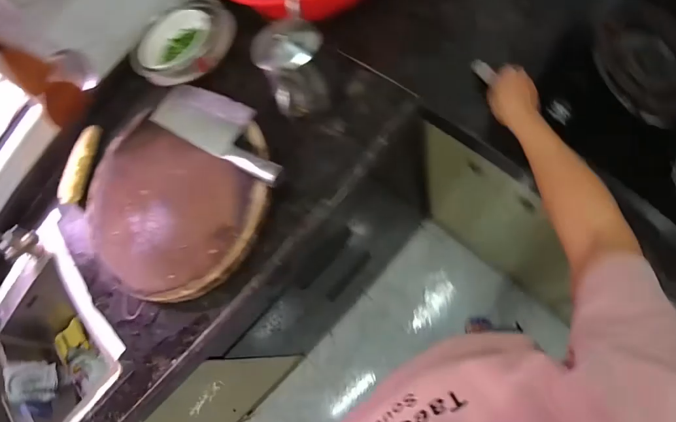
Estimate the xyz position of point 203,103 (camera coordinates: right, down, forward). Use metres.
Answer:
(-0.243, -0.191, 0.683)

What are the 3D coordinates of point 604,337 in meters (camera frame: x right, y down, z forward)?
(0.166, 0.083, 0.202)

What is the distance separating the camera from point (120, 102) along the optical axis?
730 mm

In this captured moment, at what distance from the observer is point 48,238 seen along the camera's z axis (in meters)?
0.74

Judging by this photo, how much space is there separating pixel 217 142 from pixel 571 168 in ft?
1.75

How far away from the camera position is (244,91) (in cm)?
72.8

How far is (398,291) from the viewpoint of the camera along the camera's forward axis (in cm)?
131.1

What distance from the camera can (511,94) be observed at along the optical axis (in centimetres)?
50.0

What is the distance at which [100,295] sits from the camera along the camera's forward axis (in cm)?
65.8

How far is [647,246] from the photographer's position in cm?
44.7

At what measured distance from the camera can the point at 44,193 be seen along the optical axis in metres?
0.73

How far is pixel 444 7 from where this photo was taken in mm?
708

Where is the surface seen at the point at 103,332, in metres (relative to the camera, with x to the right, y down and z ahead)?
(-0.420, 0.235, 0.624)
